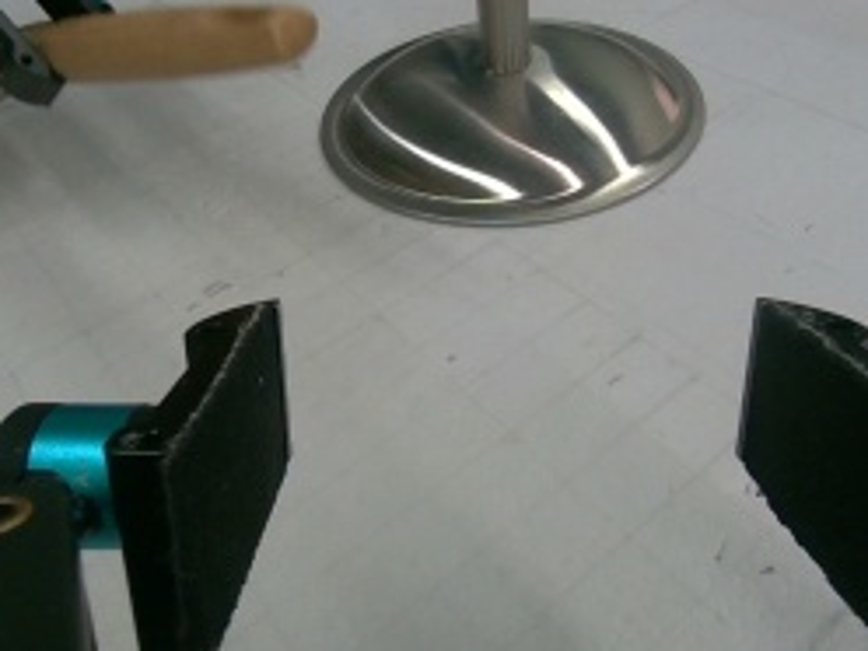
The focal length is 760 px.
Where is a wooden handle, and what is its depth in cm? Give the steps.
Location: (176, 40)
Opposite edges: (171, 8), (177, 74)
Span in the image = sqrt((177 - 171)^2 + (74 - 8)^2) = 66 px
Physical span: about 1.9 cm
Depth = focal length * physical span / span in the image = 760 * 1.9 / 66 = 21.9 cm
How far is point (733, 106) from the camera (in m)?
0.29
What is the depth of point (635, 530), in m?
0.17
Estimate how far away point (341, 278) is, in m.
0.24
